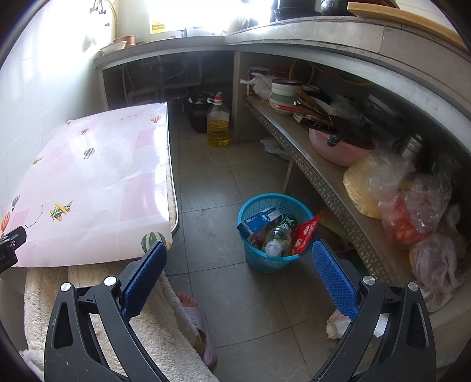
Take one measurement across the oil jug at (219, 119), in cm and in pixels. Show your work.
Actual size ≈ 15.0 cm
Edges: (206, 119), (229, 119)
Size in pixels = 229 - 206 = 23 px
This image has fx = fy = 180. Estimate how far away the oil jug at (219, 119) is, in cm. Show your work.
Depth = focal length × actual size / size in pixels = 180 × 15.0 / 23 = 117.4 cm
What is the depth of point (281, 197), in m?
0.613
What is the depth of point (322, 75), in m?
0.884
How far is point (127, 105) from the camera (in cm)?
132.5
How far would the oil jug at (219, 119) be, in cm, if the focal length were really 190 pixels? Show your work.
Depth = focal length × actual size / size in pixels = 190 × 15.0 / 23 = 123.9 cm
